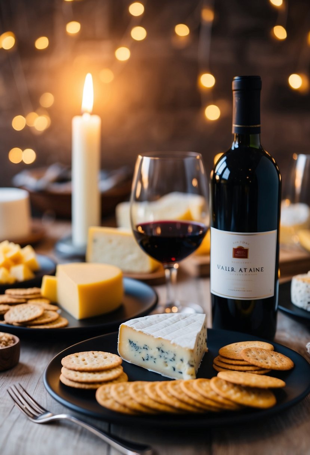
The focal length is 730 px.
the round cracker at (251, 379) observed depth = 65.0 centimeters
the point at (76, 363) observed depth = 68.9 centimeters
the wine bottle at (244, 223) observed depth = 75.2 centimeters
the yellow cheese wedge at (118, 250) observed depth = 104.4 centimeters
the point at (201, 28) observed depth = 143.6 centimeters
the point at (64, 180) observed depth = 137.2 centimeters
